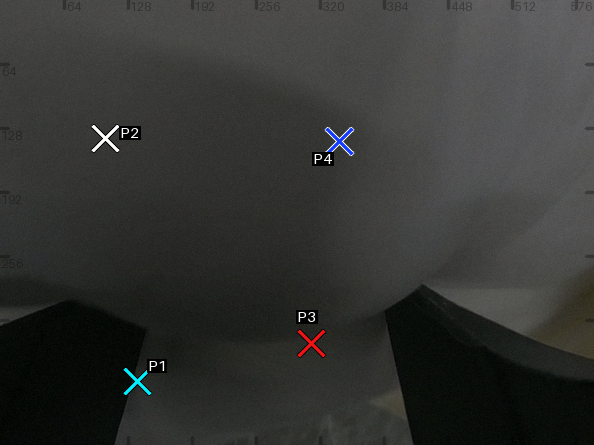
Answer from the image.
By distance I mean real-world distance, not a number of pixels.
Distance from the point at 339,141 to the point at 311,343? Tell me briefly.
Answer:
About 6.6 centimeters, straight-line.
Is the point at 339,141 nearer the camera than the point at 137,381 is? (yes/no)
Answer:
yes
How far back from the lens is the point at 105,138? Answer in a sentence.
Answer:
The point at 105,138 sits about 10.0 centimeters away.
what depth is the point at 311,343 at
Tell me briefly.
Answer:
Somewhere near 13.8 centimeters.
